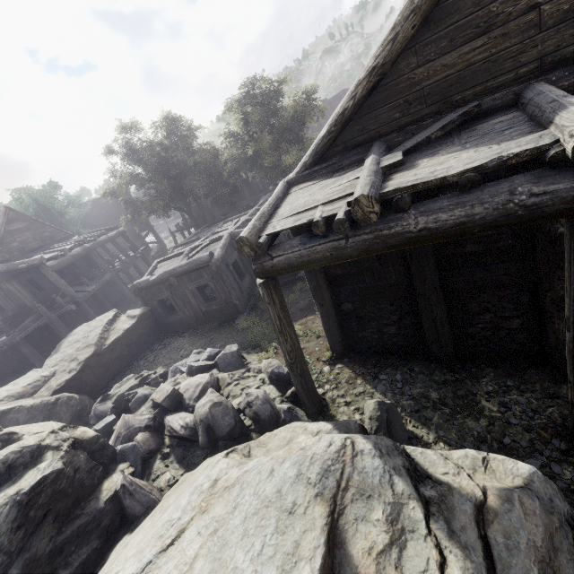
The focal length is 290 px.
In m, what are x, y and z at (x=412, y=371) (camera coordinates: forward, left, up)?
(6.86, -2.99, -2.02)

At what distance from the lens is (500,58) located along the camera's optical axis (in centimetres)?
425

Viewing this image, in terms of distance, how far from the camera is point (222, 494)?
4.18m

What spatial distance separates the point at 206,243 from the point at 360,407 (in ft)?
33.1

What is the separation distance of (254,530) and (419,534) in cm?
188

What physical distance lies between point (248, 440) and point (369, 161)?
5991mm

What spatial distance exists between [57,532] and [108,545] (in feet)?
2.89

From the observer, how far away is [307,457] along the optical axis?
388 cm

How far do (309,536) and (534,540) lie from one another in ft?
7.86

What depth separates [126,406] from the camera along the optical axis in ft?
27.6

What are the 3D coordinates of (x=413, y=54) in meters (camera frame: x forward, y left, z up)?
(4.57, -2.01, 3.71)

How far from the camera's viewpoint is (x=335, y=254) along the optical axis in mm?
4418

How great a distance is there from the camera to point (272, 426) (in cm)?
638

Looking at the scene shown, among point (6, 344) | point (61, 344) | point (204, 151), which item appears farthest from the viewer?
point (204, 151)

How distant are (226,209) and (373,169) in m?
32.4

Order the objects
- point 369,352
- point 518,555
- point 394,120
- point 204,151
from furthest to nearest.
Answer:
point 204,151 → point 369,352 → point 394,120 → point 518,555

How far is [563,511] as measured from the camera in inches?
135

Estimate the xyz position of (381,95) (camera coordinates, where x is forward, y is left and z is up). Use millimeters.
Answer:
(5055, -1666, 3372)

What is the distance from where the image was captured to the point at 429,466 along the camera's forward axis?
3.83 m

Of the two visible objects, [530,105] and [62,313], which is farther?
[62,313]

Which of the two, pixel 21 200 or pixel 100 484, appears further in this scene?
pixel 21 200

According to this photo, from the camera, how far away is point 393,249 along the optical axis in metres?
4.11

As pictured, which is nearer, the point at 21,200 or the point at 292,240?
the point at 292,240
